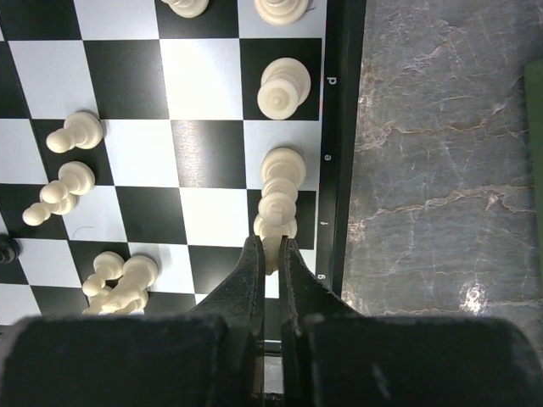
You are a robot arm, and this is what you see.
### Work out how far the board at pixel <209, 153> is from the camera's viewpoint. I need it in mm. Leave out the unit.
161

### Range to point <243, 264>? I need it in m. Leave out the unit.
0.112

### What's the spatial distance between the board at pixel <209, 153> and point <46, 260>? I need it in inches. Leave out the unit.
4.5

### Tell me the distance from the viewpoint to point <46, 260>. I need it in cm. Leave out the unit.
19.8

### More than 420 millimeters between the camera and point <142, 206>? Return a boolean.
False

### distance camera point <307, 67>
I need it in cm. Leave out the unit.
14.1

